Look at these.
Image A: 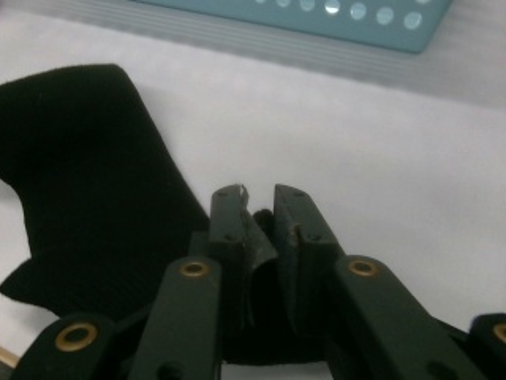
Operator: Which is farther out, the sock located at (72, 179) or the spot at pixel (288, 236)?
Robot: The sock located at (72, 179)
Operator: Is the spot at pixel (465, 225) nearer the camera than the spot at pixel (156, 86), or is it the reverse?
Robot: The spot at pixel (465, 225)
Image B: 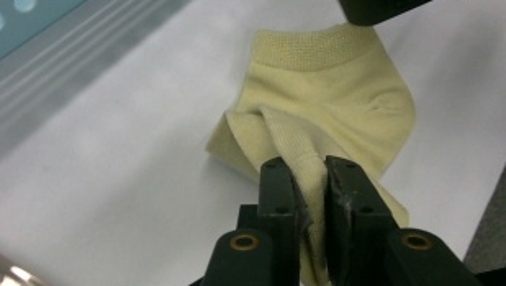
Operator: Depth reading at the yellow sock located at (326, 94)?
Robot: Approximately 18.2 cm
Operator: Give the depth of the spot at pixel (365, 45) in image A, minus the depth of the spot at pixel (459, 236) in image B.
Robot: 4.6 cm
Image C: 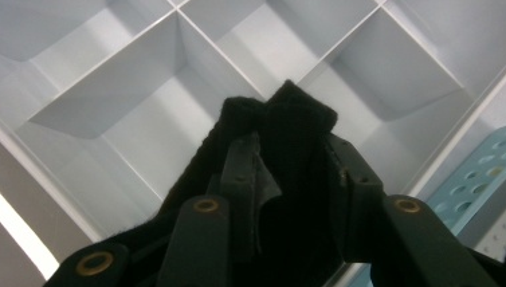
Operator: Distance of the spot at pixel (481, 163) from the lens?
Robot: Approximately 17.7 cm
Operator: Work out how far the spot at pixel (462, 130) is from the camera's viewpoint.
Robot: Approximately 11.2 cm
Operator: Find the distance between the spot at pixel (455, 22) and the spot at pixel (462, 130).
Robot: Approximately 12.3 cm
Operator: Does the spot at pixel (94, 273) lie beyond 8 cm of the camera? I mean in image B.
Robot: Yes
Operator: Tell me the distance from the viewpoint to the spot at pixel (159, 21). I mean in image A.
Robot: Approximately 24.0 cm
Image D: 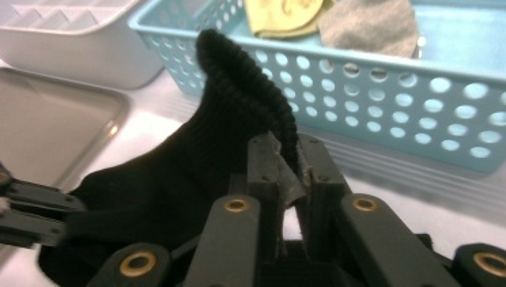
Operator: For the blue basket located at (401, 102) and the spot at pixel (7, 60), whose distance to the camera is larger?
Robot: The spot at pixel (7, 60)
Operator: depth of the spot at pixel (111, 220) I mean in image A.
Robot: Approximately 14.9 cm
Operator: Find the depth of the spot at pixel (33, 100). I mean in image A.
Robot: Approximately 16.0 cm
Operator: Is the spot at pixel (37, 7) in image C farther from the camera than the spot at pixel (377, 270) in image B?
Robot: Yes
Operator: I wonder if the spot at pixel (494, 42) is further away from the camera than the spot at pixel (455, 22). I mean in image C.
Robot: No
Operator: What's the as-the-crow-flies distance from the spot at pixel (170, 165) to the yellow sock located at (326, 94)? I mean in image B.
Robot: Approximately 8.5 cm
